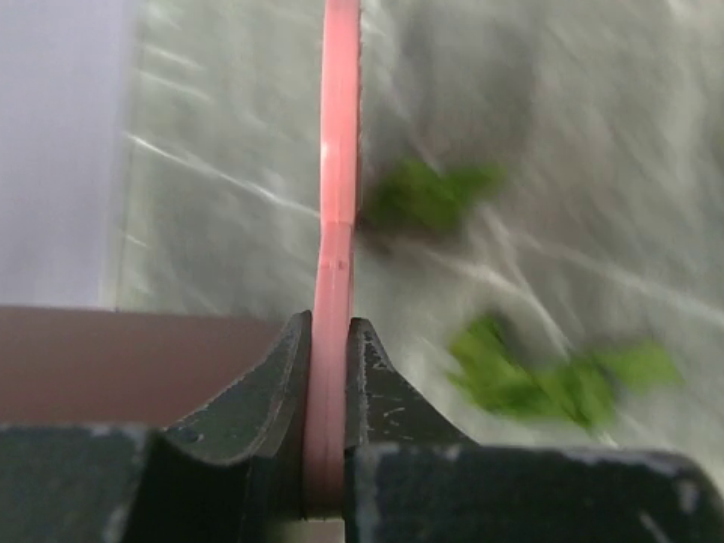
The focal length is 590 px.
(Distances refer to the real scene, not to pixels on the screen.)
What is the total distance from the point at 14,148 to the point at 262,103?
0.603 feet

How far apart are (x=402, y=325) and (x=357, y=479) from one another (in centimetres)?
23.5

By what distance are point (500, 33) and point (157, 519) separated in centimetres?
24.6

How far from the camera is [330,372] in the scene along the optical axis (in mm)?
106

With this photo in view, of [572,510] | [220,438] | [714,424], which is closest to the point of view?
[572,510]

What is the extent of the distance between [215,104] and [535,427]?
0.856ft

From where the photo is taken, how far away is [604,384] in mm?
207

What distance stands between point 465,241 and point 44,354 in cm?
16.6

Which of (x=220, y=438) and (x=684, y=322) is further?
(x=684, y=322)

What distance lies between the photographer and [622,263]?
211 millimetres

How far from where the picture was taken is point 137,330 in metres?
0.244

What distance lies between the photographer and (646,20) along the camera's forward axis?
207mm

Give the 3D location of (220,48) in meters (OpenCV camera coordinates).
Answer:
(-0.087, -0.137, 0.358)

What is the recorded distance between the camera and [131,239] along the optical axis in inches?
16.24

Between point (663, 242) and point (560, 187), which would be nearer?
point (663, 242)

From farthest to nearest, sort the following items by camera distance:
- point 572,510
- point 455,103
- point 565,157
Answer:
point 455,103 → point 565,157 → point 572,510

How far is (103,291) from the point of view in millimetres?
438

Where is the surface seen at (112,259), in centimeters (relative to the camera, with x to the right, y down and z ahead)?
(-18.3, -0.9, 42.9)

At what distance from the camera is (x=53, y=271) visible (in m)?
0.425

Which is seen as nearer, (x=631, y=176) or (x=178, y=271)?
(x=631, y=176)

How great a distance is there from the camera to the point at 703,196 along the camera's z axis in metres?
0.195

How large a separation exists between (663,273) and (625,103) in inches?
2.47

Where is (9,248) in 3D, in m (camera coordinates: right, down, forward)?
(-0.242, -0.015, 0.400)
